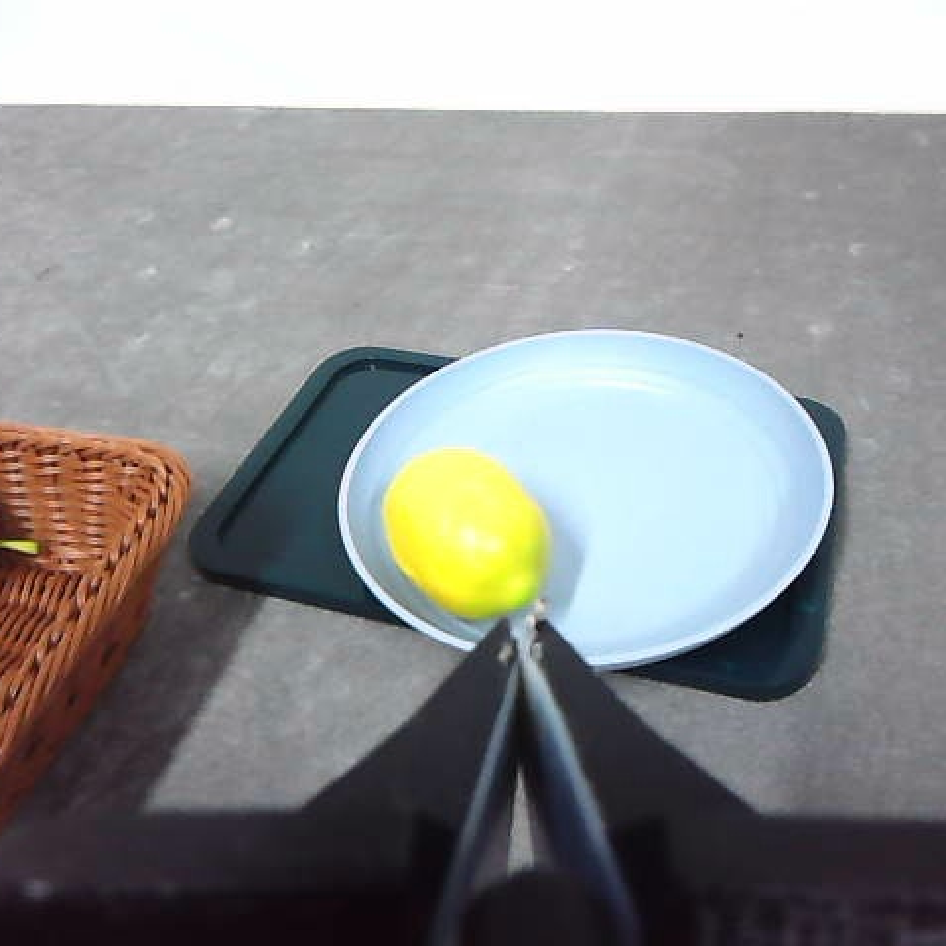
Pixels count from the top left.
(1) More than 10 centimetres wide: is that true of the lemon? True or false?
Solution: False.
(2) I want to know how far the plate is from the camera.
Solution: Along the camera's viewing axis, the plate is 38.7 centimetres out.
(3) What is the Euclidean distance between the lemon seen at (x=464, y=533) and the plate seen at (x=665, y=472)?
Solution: The actual distance between the lemon and the plate is close to 11.7 centimetres.
